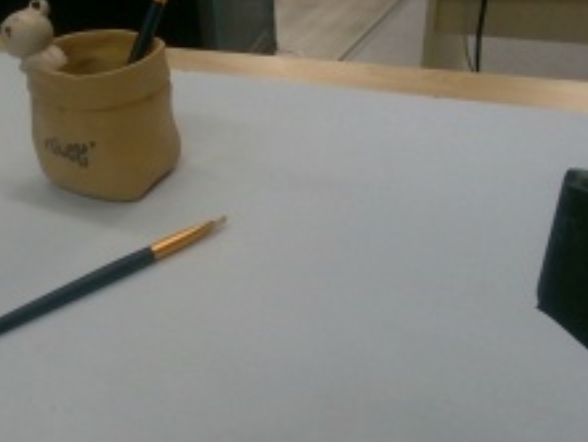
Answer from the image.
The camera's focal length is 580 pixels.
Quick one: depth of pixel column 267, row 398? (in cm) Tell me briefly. The z-distance from the camera to pixel column 267, row 398 is 21.0 cm.
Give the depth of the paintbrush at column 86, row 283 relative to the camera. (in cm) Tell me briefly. From the lens, the paintbrush at column 86, row 283 is about 25.5 cm away.
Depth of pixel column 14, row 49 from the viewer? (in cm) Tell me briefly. Pixel column 14, row 49 sits 27.8 cm from the camera.
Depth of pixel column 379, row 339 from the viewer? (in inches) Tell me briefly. The camera sees pixel column 379, row 339 at a depth of 9.1 in.
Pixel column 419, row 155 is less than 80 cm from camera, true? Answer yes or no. Yes
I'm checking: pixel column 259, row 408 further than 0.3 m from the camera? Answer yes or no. No
